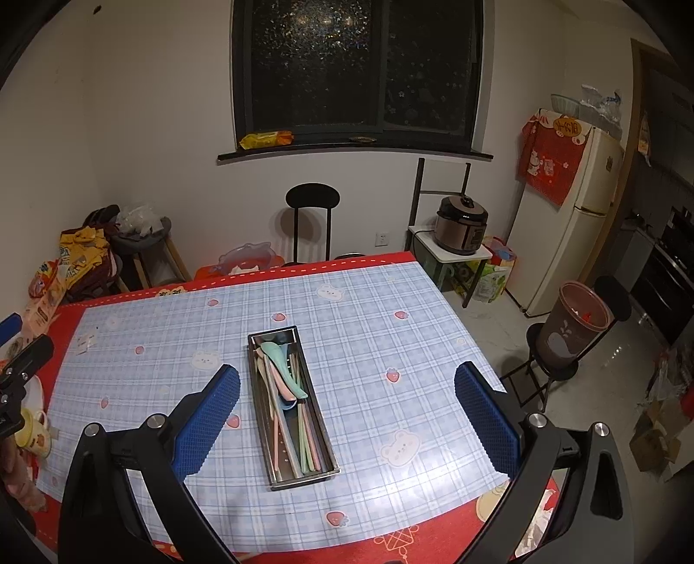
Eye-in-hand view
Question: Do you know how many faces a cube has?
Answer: A cube has six faces.

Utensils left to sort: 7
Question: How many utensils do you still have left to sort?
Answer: I have 7 utensils left to sort.

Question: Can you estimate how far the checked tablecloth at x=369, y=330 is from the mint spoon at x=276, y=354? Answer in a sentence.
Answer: They're about 0.198 m apart.

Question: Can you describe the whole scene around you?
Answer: I'm looking over a table with a blue checked cloth laid on a red one, and a dark tray of colourful utensils sits on it. Behind the table are a dark window, a black chair and an electric cooker on a white seat. A pale fridge with a red cover stands to the right, near a doorway, and black and blue gripper parts show at the edges of my view.

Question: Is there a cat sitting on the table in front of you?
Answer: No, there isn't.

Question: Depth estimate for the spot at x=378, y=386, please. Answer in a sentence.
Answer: It's about 0.447 m away.

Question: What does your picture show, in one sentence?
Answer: It shows a room with a cloth-covered table holding a tray of utensils, with a window, chairs and a fridge around it.

